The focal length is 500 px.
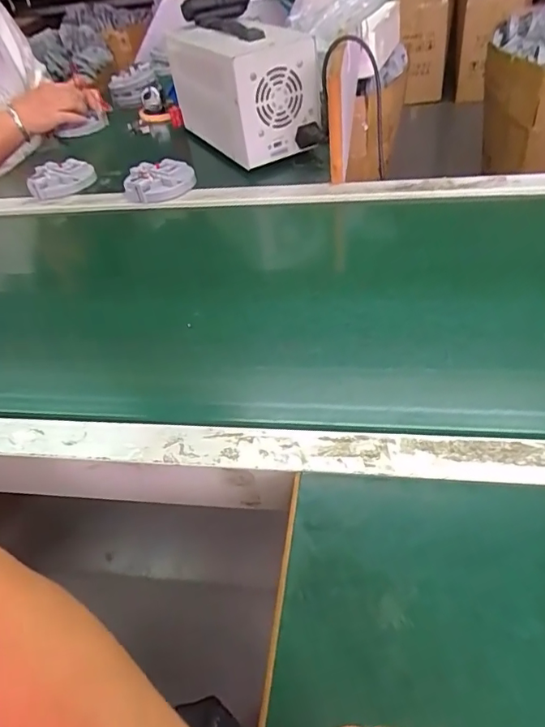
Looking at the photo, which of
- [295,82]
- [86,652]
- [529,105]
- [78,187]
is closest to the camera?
[86,652]

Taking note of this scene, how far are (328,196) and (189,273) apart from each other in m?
0.294

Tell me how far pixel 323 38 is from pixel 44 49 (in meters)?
2.000

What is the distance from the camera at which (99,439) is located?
41.9 cm

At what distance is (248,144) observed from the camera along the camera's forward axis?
75.1cm

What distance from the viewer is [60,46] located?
2.230 m

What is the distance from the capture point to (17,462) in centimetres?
42.2

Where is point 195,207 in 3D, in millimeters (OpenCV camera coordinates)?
(-110, -223, 739)

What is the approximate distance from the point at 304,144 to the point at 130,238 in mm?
312

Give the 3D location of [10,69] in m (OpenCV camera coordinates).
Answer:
(-0.601, -0.672, 1.203)

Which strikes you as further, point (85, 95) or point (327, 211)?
point (85, 95)

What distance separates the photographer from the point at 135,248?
0.845m

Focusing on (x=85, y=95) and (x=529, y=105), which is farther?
(x=529, y=105)

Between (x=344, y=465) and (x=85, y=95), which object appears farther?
(x=85, y=95)

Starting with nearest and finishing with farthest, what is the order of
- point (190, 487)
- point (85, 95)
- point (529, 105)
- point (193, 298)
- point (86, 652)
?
point (86, 652), point (190, 487), point (193, 298), point (85, 95), point (529, 105)

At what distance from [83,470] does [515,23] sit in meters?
2.126

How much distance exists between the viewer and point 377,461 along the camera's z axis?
363 mm

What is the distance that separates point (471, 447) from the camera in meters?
0.364

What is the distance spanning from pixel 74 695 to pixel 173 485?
0.195m

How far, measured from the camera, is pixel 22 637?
24.8 cm

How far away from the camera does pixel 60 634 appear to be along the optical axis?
0.253 m

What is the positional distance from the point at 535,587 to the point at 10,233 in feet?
2.860

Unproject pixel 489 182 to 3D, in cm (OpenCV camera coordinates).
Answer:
(28.2, -23.3, 66.2)
